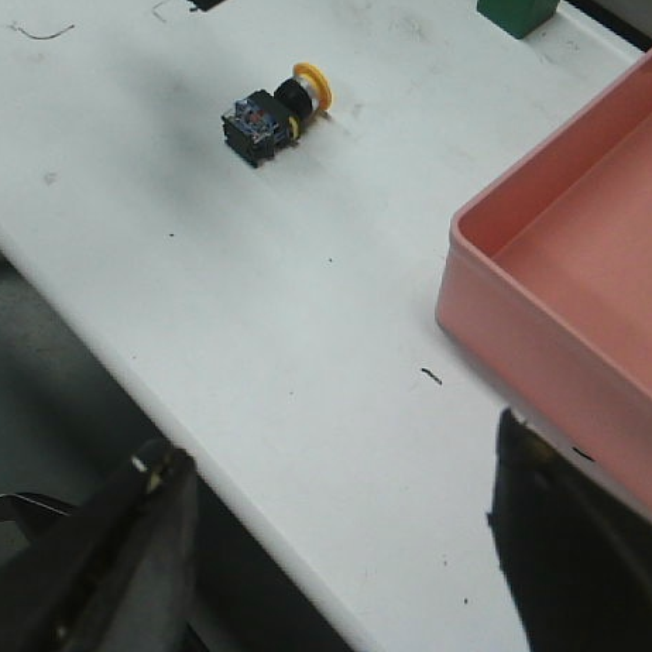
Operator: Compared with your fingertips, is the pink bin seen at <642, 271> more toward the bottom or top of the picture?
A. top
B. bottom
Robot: A. top
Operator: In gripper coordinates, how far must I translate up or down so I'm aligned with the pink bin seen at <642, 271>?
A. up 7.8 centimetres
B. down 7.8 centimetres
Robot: B. down 7.8 centimetres
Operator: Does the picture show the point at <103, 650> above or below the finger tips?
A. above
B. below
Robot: B. below
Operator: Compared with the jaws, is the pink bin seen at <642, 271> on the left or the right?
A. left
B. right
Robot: B. right
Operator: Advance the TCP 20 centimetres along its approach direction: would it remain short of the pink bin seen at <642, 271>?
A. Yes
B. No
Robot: A. Yes
